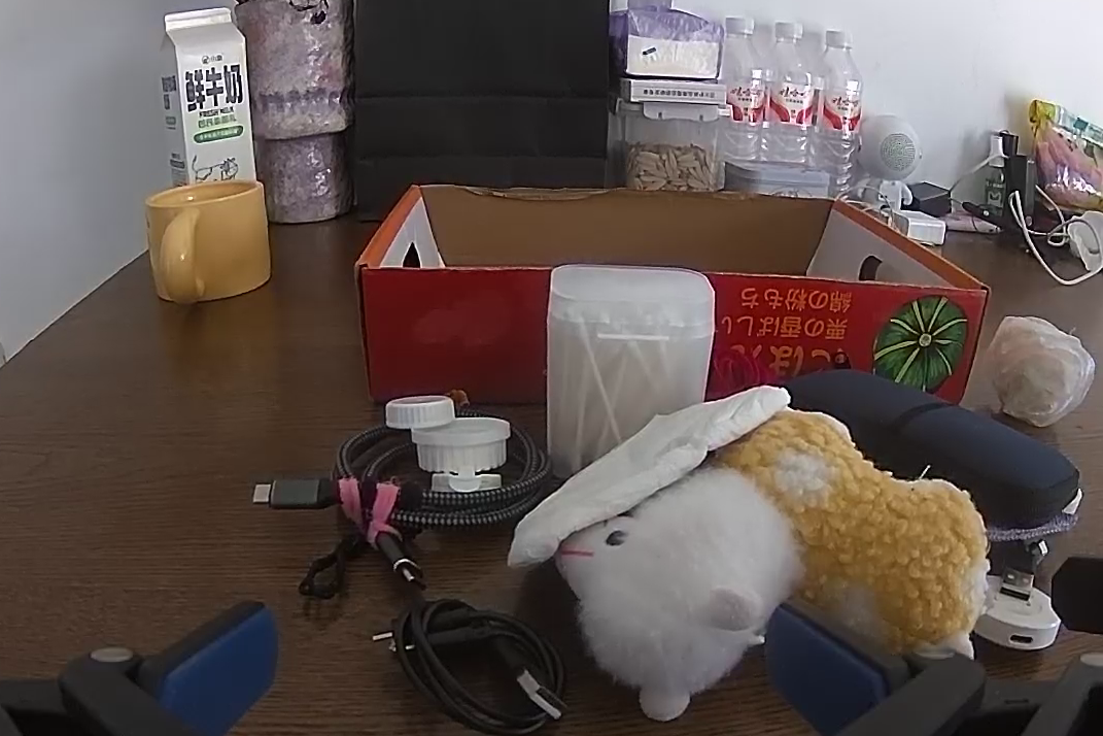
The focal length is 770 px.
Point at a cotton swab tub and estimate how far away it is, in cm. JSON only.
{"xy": [627, 370], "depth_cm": 29.4}
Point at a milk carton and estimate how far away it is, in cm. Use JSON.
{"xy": [205, 97], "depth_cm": 64.1}
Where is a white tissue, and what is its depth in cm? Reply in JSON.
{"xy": [653, 468], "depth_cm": 23.2}
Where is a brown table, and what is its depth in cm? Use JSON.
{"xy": [66, 473], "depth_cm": 32.3}
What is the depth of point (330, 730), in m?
0.204
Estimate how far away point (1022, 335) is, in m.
0.360
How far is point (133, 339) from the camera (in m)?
0.476
